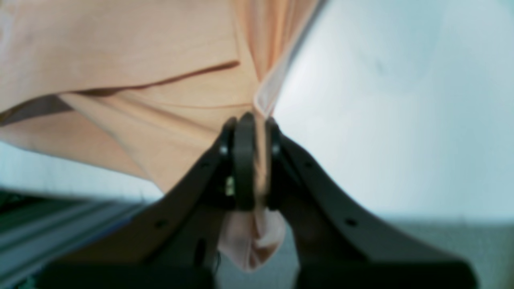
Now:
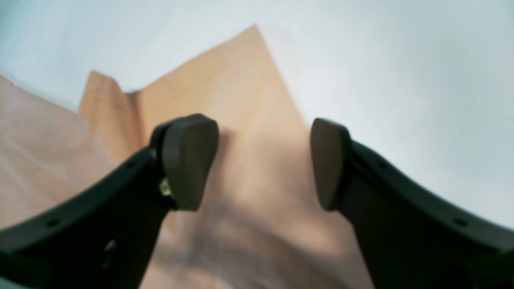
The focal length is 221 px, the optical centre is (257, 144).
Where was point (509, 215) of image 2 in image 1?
out of view
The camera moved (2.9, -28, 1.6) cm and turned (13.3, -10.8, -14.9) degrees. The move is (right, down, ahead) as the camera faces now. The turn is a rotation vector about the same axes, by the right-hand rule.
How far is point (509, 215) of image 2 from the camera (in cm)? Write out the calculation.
Match in image 1: out of view, so can't triangulate
Estimated depth ≈ 13.0 cm
